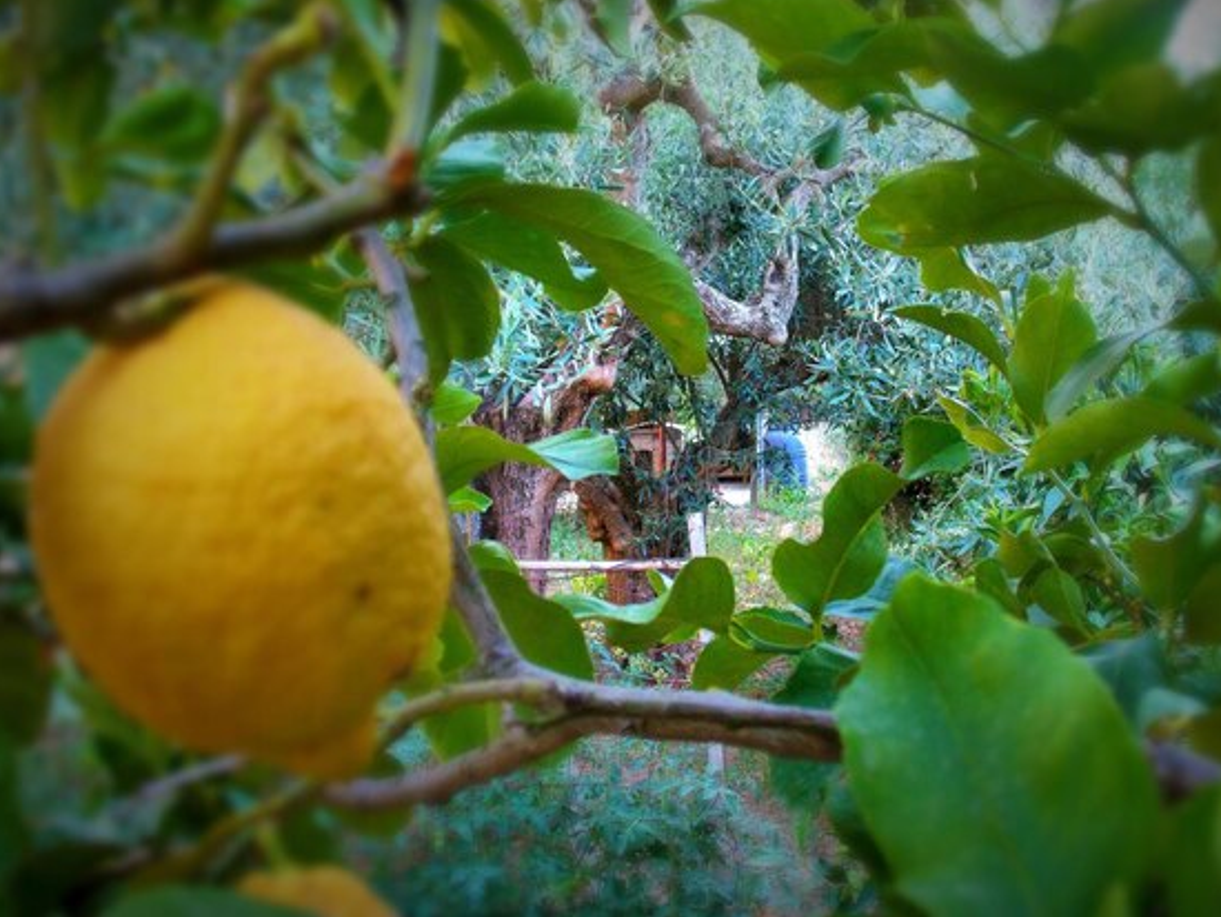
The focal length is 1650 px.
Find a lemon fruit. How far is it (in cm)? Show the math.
Location: (243, 529)
Edges: (176, 320), (318, 773)
Size in the image = √((318 − 176)² + (773 − 320)²) = 475 px
True size ≈ 8.0 cm
Distance from the camera = focal length × true size ÷ size in the image = 1650 × 8.0 ÷ 475 = 27.8 cm
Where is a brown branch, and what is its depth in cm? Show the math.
Location: (596, 720)
Edges: (329, 787), (831, 716)
Size in the image = √((831 − 329)² + (787 − 716)²) = 507 px
True size ≈ 12.4 cm
Distance from the camera = focal length × true size ÷ size in the image = 1650 × 12.4 ÷ 507 = 40.4 cm
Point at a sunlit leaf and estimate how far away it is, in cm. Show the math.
Location: (975, 205)
Edges: (860, 214), (1108, 203)
Size in the image = √((1108 − 860)² + (214 − 203)²) = 248 px
True size ≈ 7.0 cm
Distance from the camera = focal length × true size ÷ size in the image = 1650 × 7.0 ÷ 248 = 46.6 cm
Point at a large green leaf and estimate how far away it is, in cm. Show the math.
Location: (611, 256)
Edges: (482, 185), (704, 327)
Size in the image = √((704 − 482)² + (327 − 185)²) = 264 px
True size ≈ 8.4 cm
Distance from the camera = focal length × true size ÷ size in the image = 1650 × 8.4 ÷ 264 = 52.5 cm
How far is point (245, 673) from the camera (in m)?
0.28
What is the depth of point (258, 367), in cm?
28.1
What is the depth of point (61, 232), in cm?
28.5
